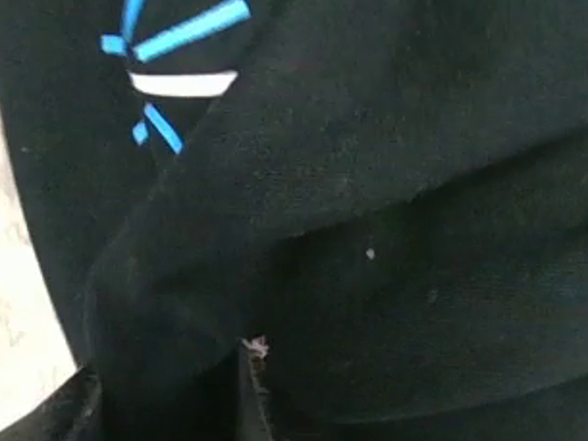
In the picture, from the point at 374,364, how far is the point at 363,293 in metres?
0.01

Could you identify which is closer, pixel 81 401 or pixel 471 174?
pixel 81 401

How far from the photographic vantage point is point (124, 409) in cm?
13.1

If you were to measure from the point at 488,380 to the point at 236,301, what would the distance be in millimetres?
48

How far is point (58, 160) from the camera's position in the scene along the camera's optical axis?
6.52 inches

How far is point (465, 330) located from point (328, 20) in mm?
61

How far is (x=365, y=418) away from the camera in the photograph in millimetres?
143

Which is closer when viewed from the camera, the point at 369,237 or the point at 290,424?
the point at 290,424

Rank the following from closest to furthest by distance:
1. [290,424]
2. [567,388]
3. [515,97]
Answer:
[290,424], [515,97], [567,388]

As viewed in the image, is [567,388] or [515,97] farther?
[567,388]

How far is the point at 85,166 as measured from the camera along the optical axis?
0.17 m

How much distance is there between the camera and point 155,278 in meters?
0.13

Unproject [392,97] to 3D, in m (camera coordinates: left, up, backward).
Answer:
(-0.016, 0.020, -0.128)

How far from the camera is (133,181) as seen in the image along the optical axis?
16.4 cm

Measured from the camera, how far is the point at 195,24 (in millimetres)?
137

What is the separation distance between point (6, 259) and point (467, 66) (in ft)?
0.39

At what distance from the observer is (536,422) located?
148 mm

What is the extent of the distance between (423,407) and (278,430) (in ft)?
0.16

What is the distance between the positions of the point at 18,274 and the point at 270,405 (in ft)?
0.32

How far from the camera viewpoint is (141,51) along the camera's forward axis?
0.14m

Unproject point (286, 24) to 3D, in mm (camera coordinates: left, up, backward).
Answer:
(2, 33, -132)

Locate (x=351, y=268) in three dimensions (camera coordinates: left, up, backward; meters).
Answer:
(-0.011, -0.009, -0.146)

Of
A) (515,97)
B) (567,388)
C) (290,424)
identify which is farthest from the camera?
(567,388)
